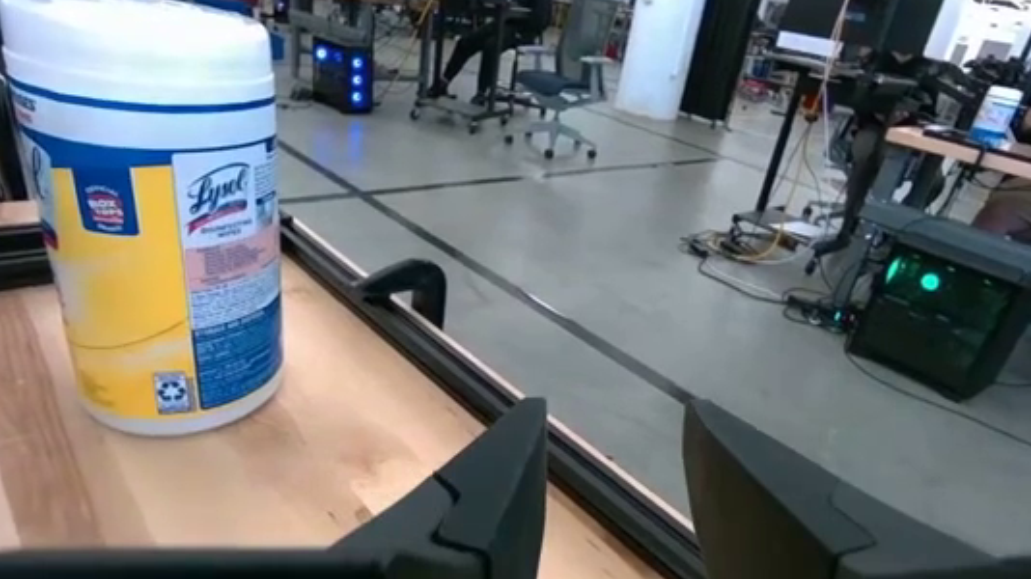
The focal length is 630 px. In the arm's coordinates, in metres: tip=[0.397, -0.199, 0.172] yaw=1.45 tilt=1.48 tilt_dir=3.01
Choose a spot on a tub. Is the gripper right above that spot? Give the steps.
Tub: pixel (145, 217)
Where the gripper would land: below the image
Offset right in the image ≈ -0.192 m
Offset up in the image ≈ 0.182 m
Image right, in the arm's axes = (cos(yaw), sin(yaw)) = (cos(1.45), sin(1.45)) = (0.121, 0.993)
Image up, in the arm's axes = (-sin(yaw), cos(yaw)) = (-0.993, 0.121)
Move = offset right · image right + offset up · image up = -0.192 · (0.121, 0.993) + 0.182 · (-0.993, 0.121) = (-0.204, -0.169) m
Goal = tip + move = (0.397, -0.199) + (-0.204, -0.169) = (0.193, -0.368) m
Length of the move = √((-0.204)² + (-0.169)²) = 0.265 m
Lined up (within 0.02 m)? 0.265 ≥ 0.02, so no
